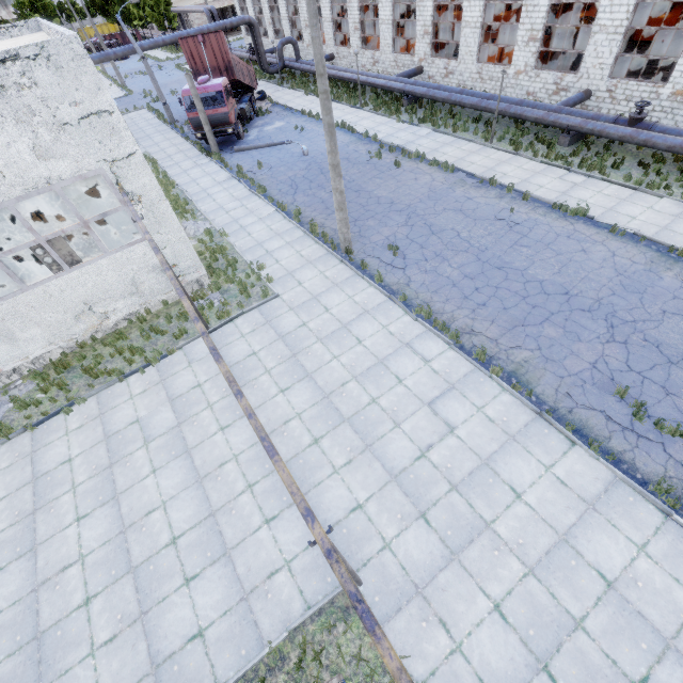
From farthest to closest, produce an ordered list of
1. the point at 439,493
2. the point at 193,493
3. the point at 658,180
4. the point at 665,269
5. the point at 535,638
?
the point at 658,180 → the point at 665,269 → the point at 193,493 → the point at 439,493 → the point at 535,638

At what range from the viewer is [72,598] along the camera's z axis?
24.9 feet

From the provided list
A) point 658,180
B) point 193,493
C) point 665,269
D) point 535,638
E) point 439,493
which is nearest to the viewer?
point 535,638

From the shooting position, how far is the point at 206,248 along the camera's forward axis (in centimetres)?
1591

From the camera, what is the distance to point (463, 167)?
18109 millimetres

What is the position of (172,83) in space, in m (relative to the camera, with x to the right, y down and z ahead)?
(-20.99, -31.98, 42.38)

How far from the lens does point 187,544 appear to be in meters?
7.98

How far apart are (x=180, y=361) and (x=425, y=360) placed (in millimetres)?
8214

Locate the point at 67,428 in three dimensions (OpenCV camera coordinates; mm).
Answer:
(-8492, 2698, 10594)

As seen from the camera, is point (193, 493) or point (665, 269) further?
point (665, 269)

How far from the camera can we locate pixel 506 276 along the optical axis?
1230 centimetres

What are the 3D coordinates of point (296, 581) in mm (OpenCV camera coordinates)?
(-960, 5073, 7230)

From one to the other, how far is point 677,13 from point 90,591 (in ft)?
147

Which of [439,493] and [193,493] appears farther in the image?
[193,493]

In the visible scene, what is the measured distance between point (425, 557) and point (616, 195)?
54.0ft

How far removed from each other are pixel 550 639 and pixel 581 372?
6.29 metres

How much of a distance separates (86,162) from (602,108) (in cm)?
2552

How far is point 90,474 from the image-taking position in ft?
31.1

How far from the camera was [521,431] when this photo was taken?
8.63 metres

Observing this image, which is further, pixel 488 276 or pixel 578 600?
pixel 488 276

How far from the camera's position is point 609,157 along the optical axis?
54.3 ft

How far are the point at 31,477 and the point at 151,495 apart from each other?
154 inches

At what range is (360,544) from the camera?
7.50 metres
